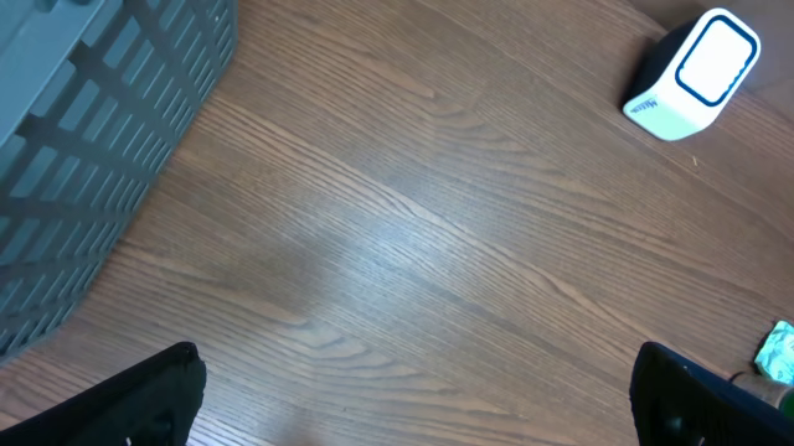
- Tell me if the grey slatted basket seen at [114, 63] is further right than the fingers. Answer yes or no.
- no
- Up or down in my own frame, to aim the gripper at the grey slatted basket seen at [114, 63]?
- Up.
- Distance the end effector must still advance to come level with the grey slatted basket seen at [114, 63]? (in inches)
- About 5.3 inches.
